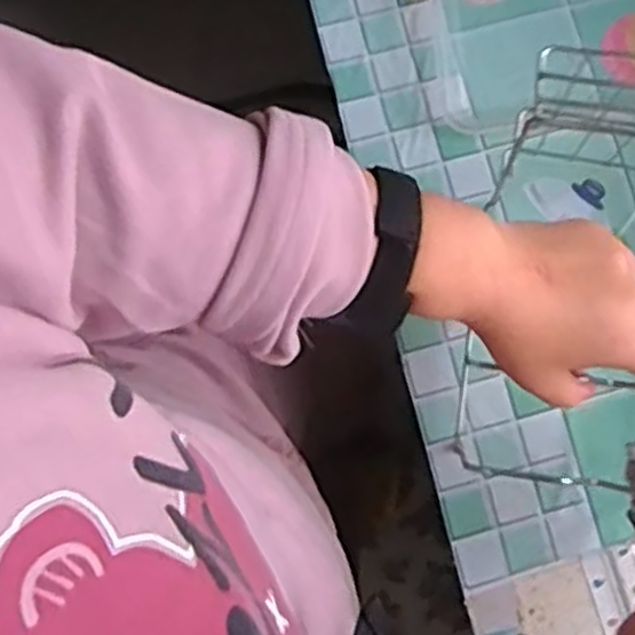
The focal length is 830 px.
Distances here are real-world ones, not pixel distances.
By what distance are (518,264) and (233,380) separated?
33.1cm

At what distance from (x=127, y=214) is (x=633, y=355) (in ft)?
0.842

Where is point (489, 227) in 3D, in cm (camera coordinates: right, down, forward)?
(8.6, -4.5, 40.3)

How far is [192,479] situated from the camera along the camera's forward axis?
298mm

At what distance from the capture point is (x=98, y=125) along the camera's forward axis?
308 millimetres

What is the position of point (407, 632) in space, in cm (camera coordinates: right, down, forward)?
(15.3, 48.5, 139.3)

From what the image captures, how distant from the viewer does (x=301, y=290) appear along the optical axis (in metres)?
0.358

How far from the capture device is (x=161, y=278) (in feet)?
1.134

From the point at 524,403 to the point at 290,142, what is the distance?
0.330m

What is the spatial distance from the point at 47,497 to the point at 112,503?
2.1cm

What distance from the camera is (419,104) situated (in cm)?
63.5

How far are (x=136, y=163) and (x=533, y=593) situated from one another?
0.437 metres

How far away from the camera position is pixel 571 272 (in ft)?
1.363

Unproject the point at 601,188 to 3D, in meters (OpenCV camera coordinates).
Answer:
(0.219, -0.099, 0.606)

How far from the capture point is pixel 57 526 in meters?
0.228

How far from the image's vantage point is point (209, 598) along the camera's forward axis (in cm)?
25.8

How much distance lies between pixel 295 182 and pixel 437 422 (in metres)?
0.319

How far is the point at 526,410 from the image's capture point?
1.991 ft
